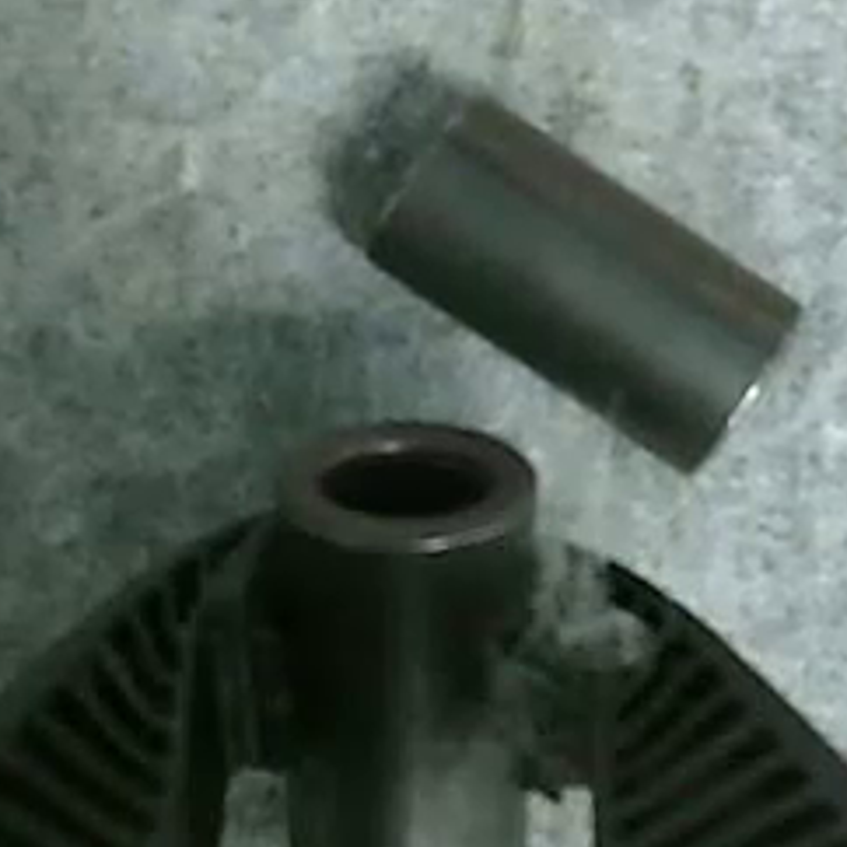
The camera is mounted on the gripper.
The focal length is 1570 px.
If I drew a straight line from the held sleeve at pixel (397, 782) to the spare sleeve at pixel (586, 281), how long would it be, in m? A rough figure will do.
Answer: Just about 0.04 metres.
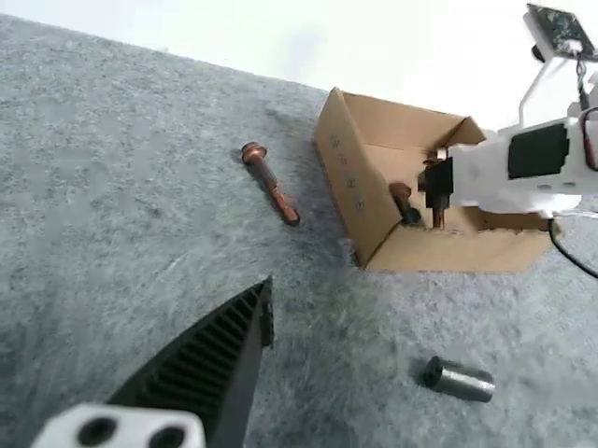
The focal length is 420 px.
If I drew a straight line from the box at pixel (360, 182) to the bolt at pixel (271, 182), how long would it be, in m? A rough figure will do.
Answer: Just about 0.06 metres.
